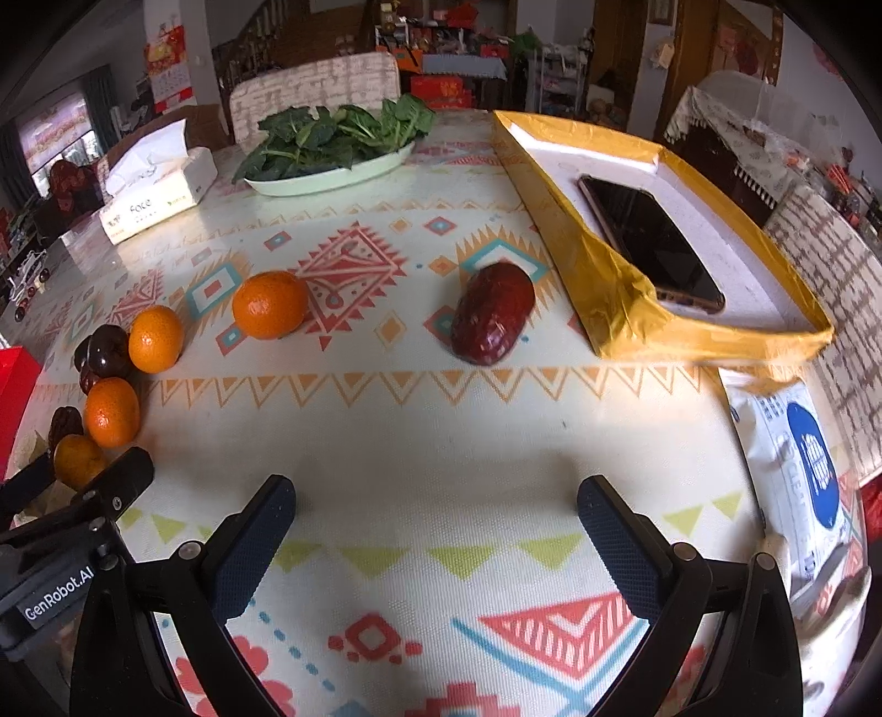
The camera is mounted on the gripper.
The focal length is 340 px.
- With left and right reversed by mistake, which of the tangerine at (270, 302) or the red date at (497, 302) would be picked as 'the one on the right'?
A: the tangerine
B: the red date
- A
- After exchanging the positions of the tissue pack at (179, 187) and the tangerine at (270, 302), would the camera see the tangerine at (270, 302) as the nearer of the two?
A: yes
B: no
- B
- Name the side of the red date where the tissue pack isn't, right or left.
A: left
B: right
- B
- Suppose the picture is drawn on a screen starting at its top row. Which shows up first, the tissue pack or the red date?
A: the tissue pack
B: the red date
- A
- Sliding a ruler held flat across the picture from its bottom edge upward, which of the tangerine at (270, 302) or the tissue pack does the ruler reach first?
A: the tissue pack
B: the tangerine
- B
- A pointer held at the phone should indicate the tangerine at (270, 302). Which way in the image does it aim horizontally, right or left?
A: right
B: left
- B
